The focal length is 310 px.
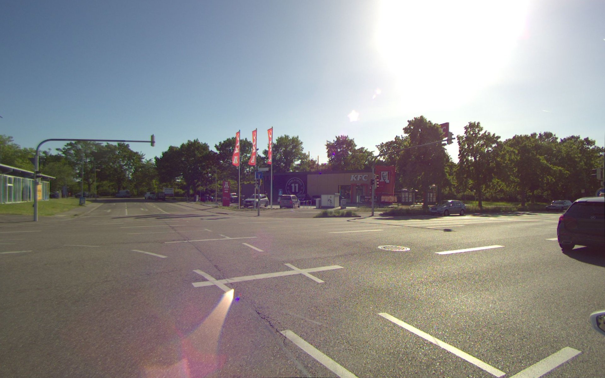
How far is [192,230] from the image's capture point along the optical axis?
12.7m

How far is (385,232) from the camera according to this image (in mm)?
11528

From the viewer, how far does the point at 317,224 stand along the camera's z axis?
50.8ft

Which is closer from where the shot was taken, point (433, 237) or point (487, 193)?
point (433, 237)

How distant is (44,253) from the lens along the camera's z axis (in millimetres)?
7052

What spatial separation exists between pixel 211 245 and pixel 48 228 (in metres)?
10.5

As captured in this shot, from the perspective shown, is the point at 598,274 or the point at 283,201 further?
the point at 283,201

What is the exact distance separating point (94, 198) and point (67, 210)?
137ft

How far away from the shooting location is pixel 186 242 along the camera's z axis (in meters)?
9.08

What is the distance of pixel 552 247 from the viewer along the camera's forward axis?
861cm

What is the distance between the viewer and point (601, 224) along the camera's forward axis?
734cm

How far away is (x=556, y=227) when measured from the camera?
26.8ft

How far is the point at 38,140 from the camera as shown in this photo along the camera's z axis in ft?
67.0

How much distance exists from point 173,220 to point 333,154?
2439 inches

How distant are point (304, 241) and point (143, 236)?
18.5ft

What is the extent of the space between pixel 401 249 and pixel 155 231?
9236 millimetres

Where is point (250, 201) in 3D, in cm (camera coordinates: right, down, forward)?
(-690, 121, 3919)

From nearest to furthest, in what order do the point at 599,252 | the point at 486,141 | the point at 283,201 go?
the point at 599,252 → the point at 283,201 → the point at 486,141

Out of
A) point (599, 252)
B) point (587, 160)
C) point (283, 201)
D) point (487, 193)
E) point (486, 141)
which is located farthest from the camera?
point (487, 193)

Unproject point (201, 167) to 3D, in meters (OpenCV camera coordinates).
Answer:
(-26.58, -5.78, 79.58)

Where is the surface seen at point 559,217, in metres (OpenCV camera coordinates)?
(6.67, 0.65, 8.12)

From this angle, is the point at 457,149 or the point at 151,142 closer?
the point at 151,142

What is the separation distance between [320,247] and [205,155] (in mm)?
75827
